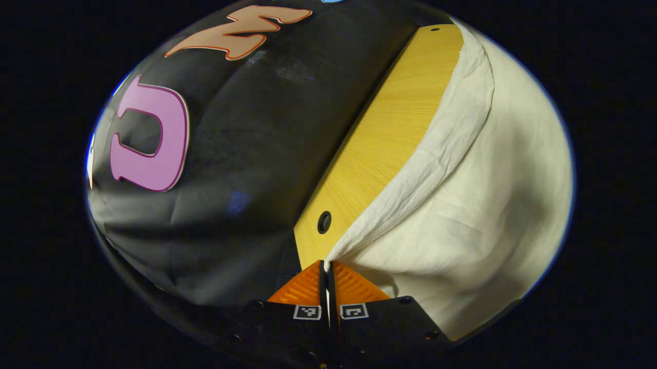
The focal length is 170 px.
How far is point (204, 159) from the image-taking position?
0.886 feet

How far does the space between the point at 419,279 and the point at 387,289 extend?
0.031 m

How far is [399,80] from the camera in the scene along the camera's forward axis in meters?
0.286

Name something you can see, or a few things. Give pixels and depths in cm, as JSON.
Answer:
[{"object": "black cloth wall", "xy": [246, 154], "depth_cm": 31.2}, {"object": "yellow wooden table", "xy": [385, 139], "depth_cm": 27.4}]

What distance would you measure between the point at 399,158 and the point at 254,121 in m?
0.283

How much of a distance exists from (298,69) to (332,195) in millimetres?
333

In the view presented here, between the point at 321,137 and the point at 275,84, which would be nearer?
the point at 275,84

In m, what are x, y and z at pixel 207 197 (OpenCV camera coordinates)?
(-0.279, 0.025, 0.308)

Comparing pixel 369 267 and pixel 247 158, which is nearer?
pixel 369 267

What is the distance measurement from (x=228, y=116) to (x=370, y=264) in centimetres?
36.2

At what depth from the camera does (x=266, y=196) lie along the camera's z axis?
381 millimetres

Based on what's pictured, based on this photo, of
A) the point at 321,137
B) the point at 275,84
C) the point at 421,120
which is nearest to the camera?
the point at 421,120

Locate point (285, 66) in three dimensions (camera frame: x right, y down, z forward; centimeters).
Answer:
(-8.9, -29.1, 24.7)

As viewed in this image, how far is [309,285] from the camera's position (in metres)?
0.088

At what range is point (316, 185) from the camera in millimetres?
439

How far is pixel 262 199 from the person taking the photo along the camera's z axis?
0.379 metres

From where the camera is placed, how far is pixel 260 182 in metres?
0.356

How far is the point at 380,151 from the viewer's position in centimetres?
27.7
